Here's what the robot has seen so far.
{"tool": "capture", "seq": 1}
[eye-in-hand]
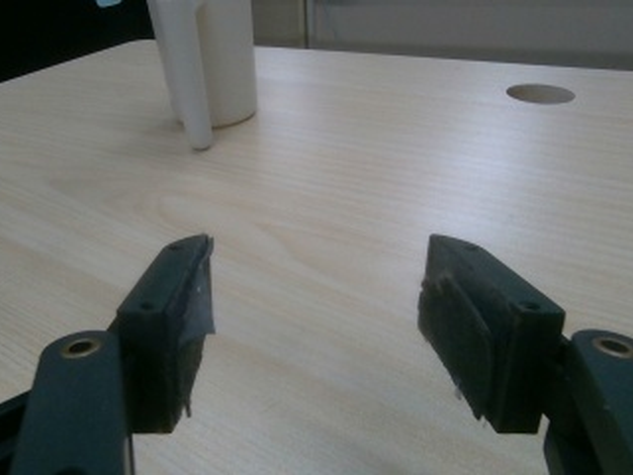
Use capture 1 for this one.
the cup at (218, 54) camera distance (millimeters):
293
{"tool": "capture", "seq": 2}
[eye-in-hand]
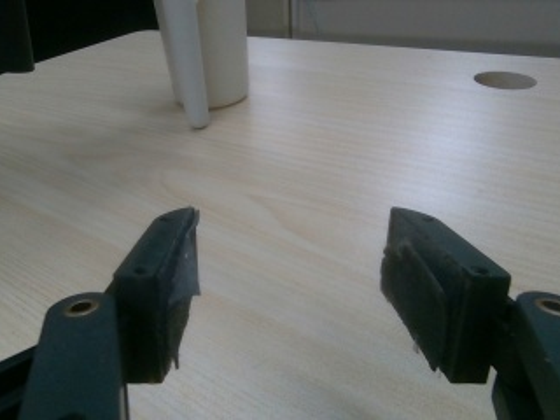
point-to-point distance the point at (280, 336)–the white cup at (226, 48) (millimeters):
236
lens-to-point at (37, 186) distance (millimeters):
244
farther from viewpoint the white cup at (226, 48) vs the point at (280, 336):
white cup at (226, 48)
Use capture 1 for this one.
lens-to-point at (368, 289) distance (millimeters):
186
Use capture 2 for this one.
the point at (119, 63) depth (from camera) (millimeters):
454
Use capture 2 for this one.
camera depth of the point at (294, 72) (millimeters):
396
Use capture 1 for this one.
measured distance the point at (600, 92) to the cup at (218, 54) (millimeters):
294
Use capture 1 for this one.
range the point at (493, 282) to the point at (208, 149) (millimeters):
256
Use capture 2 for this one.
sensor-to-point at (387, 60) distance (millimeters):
410
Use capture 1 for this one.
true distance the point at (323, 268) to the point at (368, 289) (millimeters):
24
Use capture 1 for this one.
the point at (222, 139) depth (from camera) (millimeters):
312
